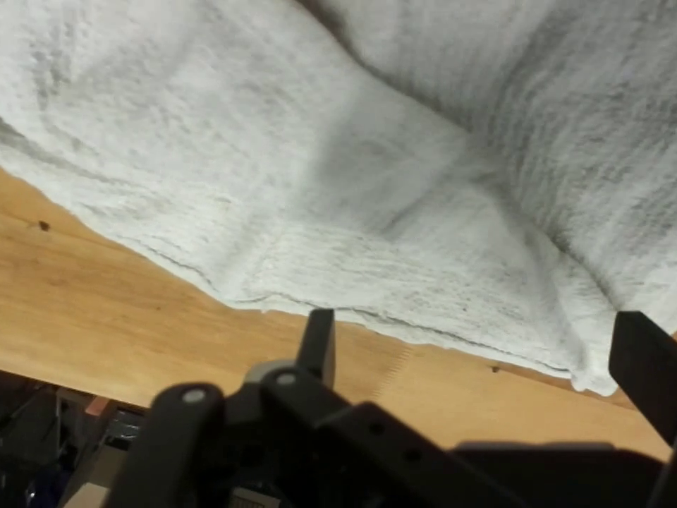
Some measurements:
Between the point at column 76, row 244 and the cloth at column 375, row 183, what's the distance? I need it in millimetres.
155
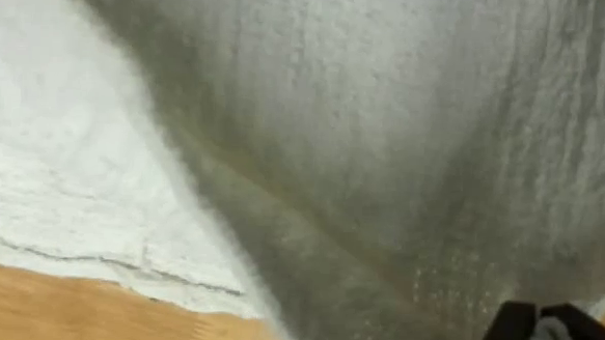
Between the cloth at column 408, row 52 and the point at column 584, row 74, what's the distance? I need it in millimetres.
40
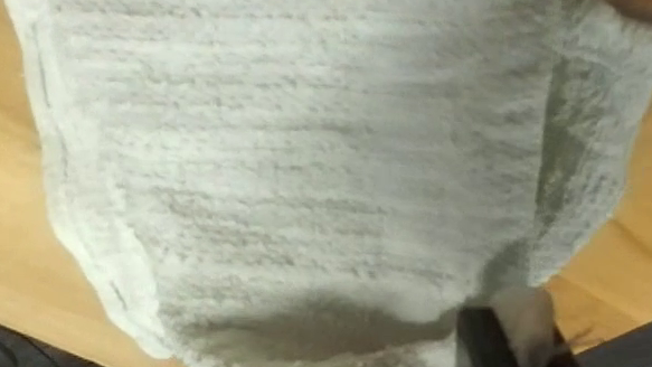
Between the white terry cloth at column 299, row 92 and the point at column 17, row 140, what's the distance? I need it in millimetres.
169
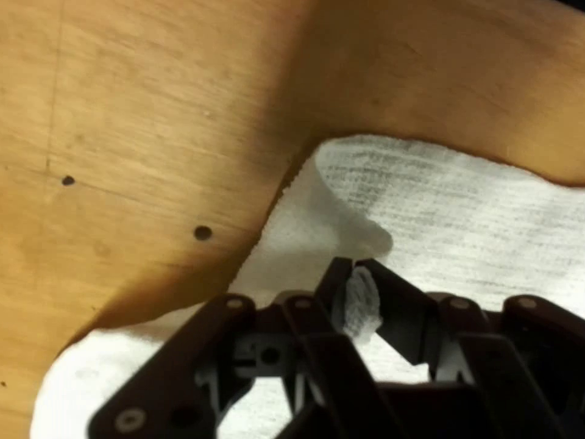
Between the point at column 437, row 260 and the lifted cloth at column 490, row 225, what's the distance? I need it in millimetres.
31
